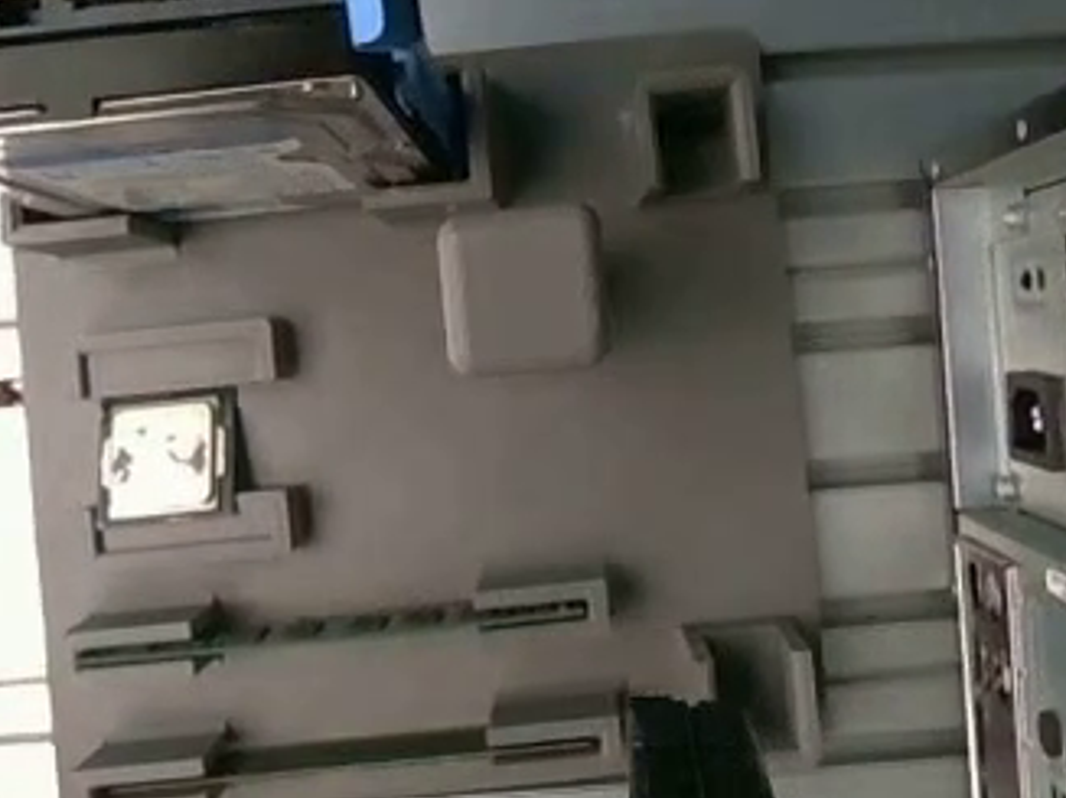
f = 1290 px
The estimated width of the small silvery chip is 1.3 inches.
